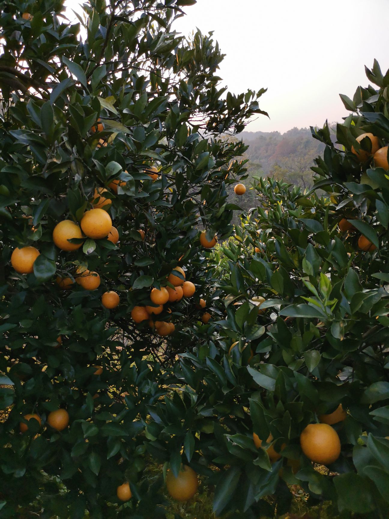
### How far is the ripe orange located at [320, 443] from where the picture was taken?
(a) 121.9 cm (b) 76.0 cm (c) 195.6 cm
b

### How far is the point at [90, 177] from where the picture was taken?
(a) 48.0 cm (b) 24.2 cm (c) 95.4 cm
c

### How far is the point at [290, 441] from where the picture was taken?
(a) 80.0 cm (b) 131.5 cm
a

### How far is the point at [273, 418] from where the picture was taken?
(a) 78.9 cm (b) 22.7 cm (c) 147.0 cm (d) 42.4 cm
a

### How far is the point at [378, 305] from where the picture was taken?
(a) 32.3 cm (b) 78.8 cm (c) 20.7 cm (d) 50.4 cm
b

